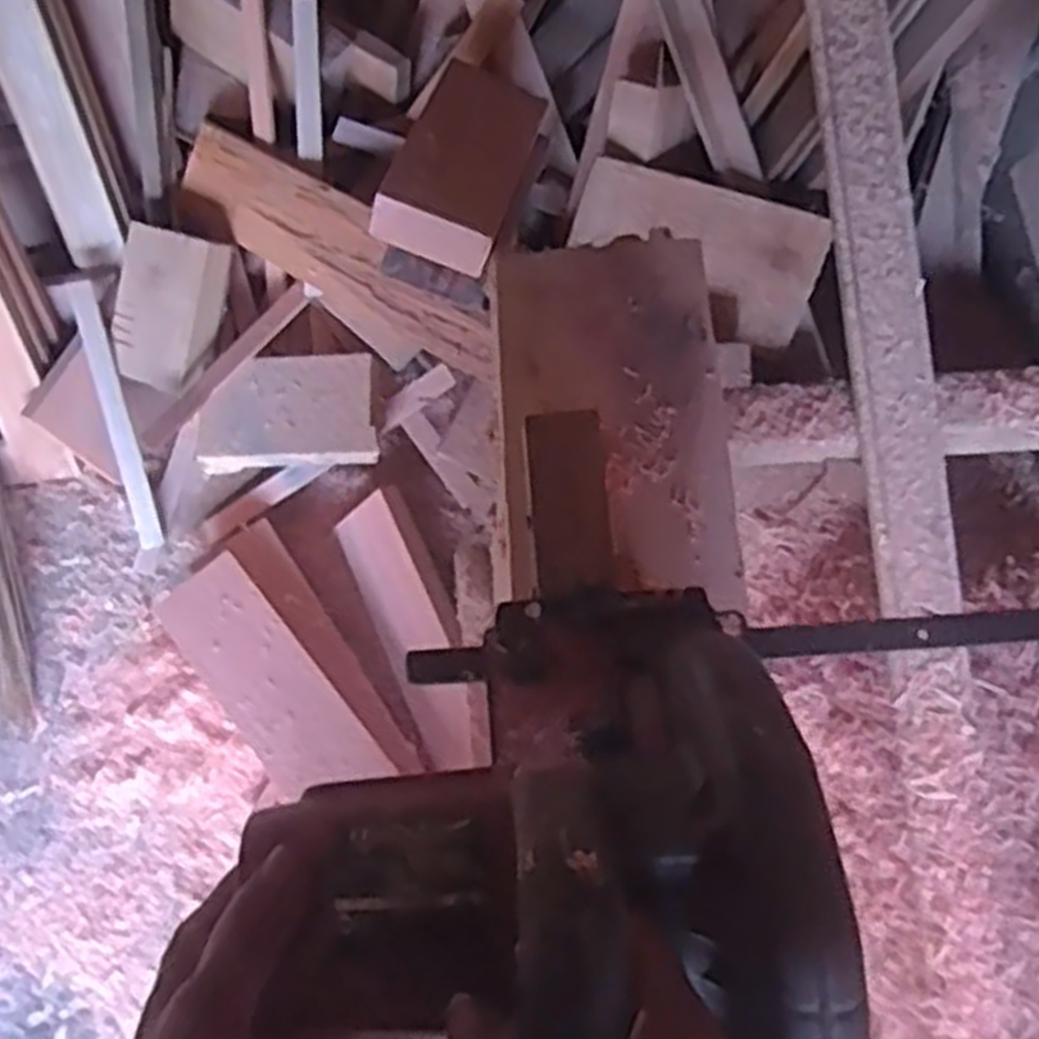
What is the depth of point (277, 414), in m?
1.20
